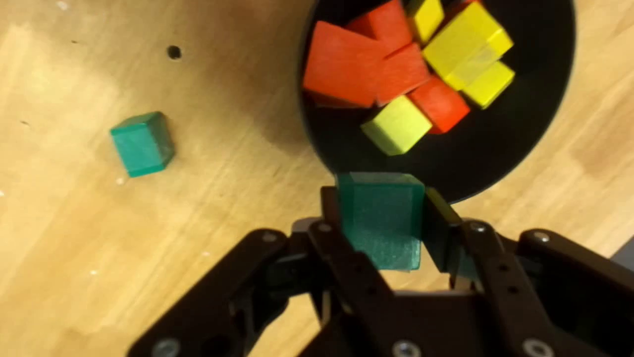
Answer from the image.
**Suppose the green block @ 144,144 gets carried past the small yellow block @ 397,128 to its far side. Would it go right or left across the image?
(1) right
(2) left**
1

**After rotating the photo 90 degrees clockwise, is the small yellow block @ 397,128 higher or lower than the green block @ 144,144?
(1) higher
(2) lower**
2

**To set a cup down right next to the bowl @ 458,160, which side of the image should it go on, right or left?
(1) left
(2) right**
2

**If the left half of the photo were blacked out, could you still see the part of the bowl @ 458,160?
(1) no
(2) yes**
2

